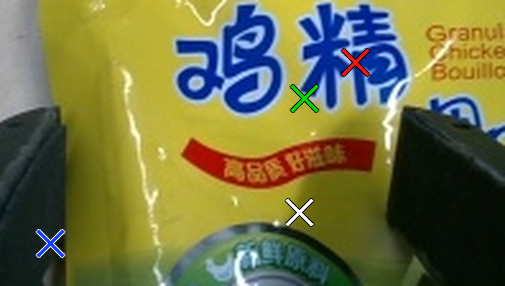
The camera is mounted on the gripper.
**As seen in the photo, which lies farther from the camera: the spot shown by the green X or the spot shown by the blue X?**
the spot shown by the green X

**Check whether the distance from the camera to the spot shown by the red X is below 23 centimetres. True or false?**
true

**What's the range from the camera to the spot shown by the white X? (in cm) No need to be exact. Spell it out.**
ten centimetres

